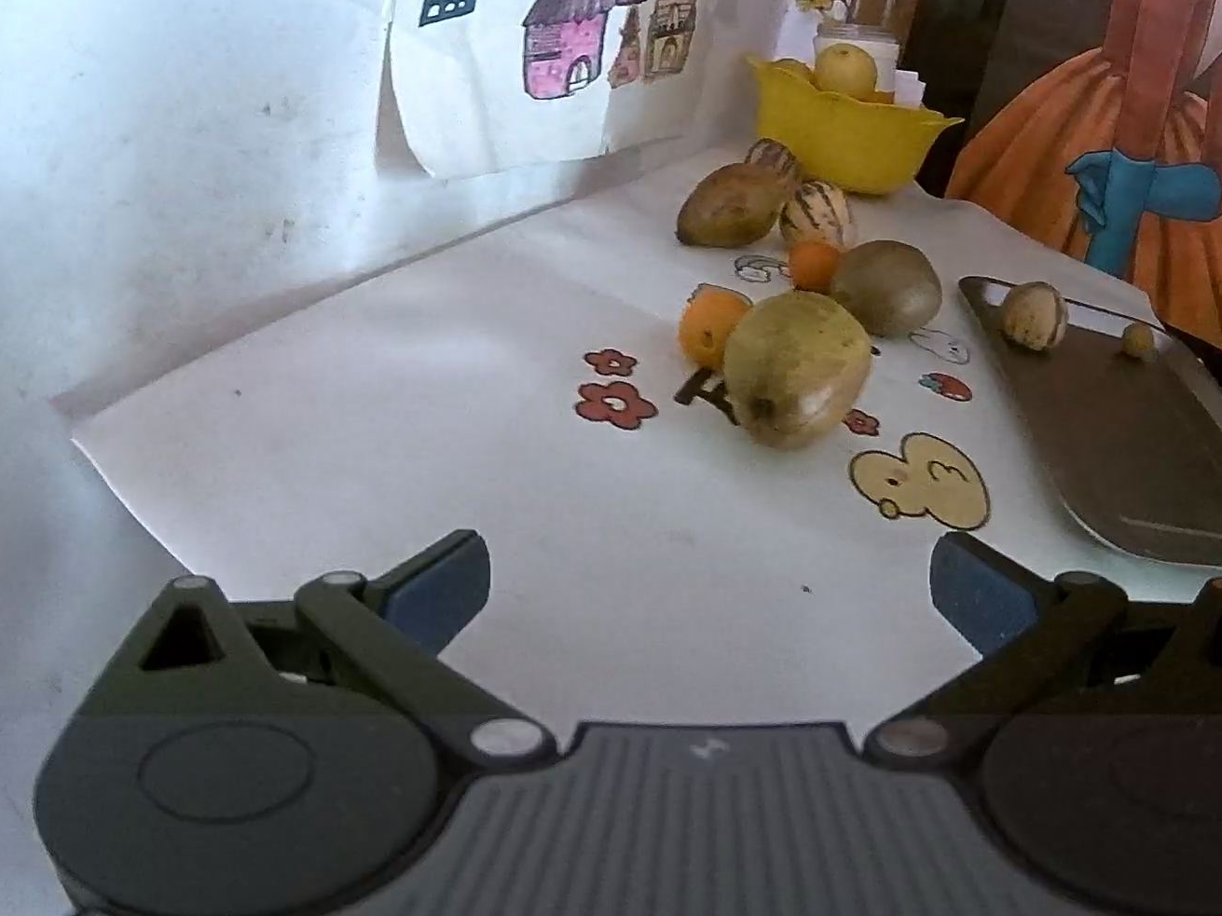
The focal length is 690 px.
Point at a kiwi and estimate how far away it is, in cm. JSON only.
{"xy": [886, 285], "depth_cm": 35.7}
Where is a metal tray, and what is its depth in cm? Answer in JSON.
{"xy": [1160, 449], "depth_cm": 33.9}
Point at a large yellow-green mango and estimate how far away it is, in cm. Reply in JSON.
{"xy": [797, 369], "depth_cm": 23.4}
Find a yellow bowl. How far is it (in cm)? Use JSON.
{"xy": [845, 133], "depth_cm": 58.1}
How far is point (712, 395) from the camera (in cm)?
28.4
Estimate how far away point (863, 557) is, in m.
0.22
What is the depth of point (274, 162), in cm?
22.0
